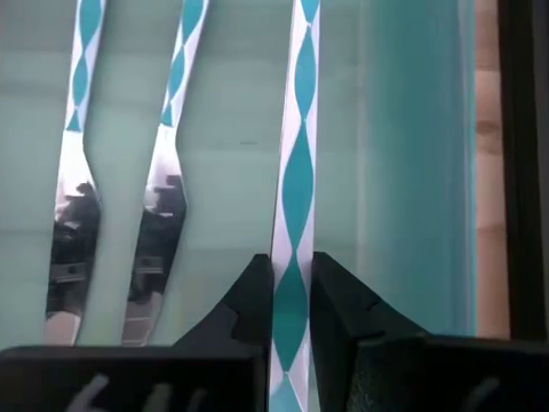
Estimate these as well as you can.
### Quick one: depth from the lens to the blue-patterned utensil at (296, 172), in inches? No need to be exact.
About 4 inches from the camera.

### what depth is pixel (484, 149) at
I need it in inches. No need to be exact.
Looks like 7 inches.

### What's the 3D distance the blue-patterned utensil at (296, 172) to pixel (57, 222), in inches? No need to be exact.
I get 4 inches.

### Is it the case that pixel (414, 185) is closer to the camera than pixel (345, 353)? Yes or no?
No

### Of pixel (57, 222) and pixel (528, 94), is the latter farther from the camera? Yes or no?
Yes

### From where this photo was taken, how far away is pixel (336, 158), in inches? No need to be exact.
Estimated at 7 inches.

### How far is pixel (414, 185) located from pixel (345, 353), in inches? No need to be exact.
About 5 inches apart.

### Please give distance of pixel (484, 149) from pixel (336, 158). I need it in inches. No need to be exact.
It's about 3 inches.

